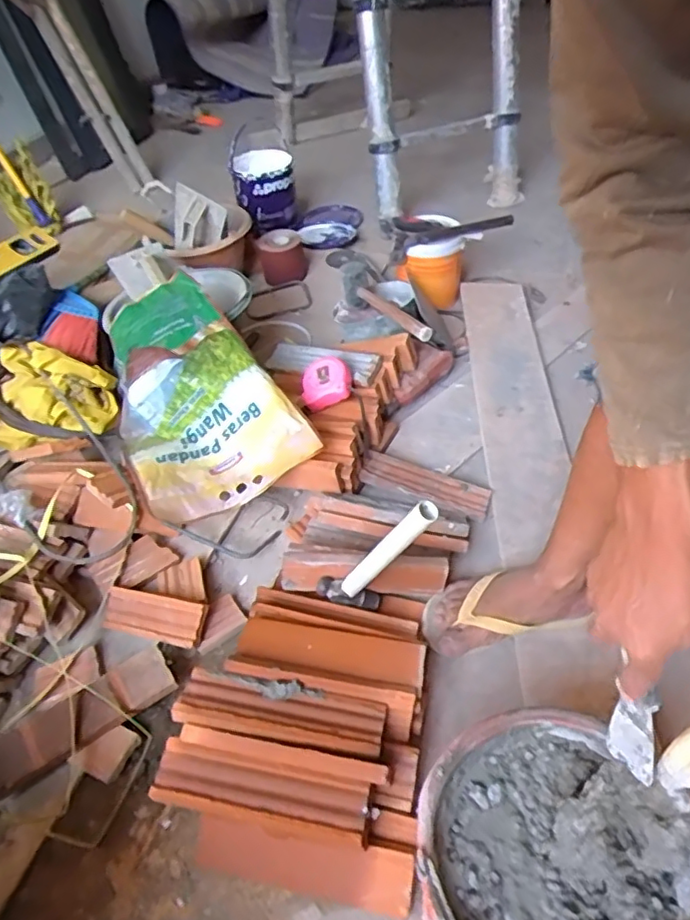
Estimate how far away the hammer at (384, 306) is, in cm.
118.2
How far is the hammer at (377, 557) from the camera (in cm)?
72.5
